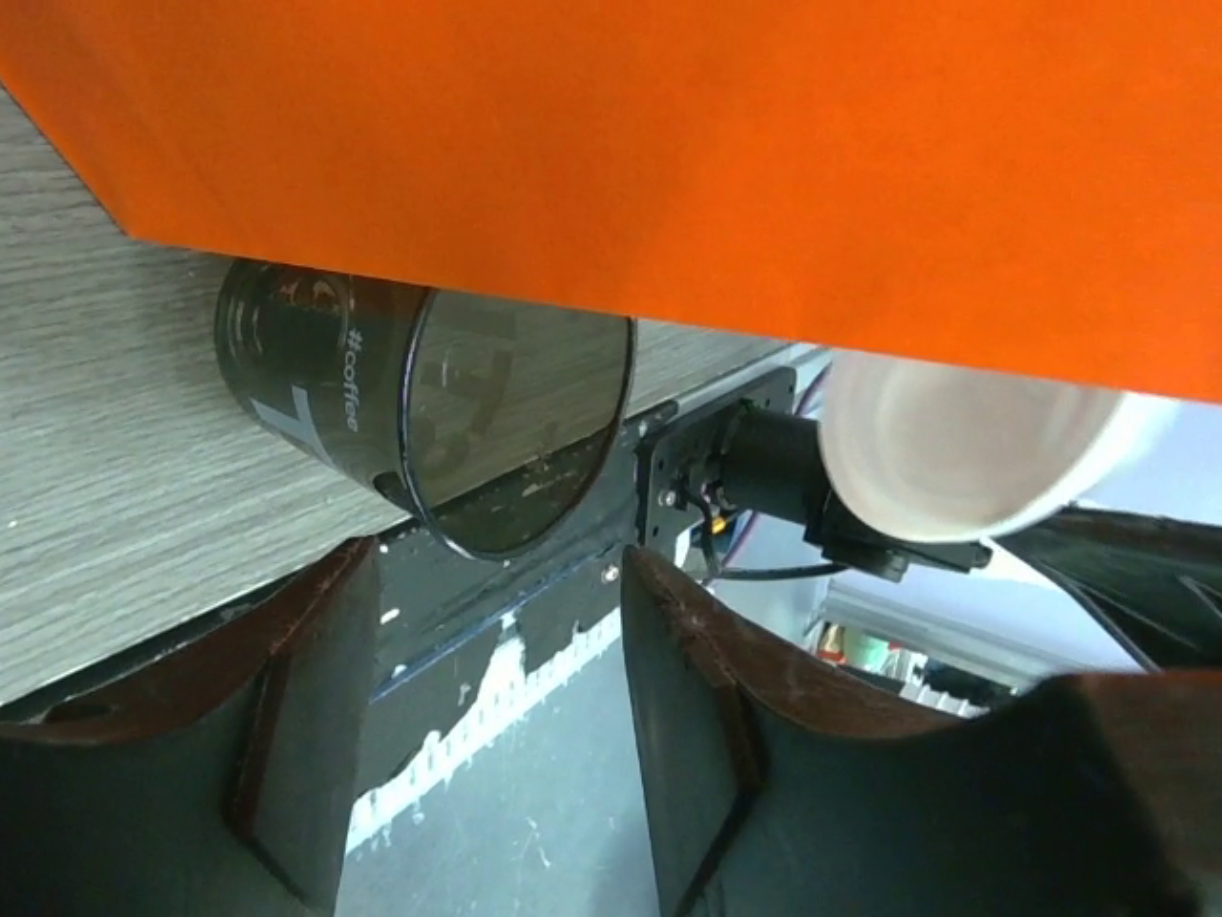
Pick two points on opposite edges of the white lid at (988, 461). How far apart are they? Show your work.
Real size ≈ 6.6 cm
Edges: (821, 437), (1101, 478)
Size in pixels = √((1101 − 821)² + (478 − 437)²) = 283 px
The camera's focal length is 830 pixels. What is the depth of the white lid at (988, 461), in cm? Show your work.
Depth = focal length × real size / size in pixels = 830 × 6.6 / 283 = 19.4 cm
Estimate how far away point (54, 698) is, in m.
0.220
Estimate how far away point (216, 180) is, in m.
0.158
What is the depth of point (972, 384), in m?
0.193
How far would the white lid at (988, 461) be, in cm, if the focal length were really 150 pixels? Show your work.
Depth = focal length × real size / size in pixels = 150 × 6.6 / 283 = 3.5 cm
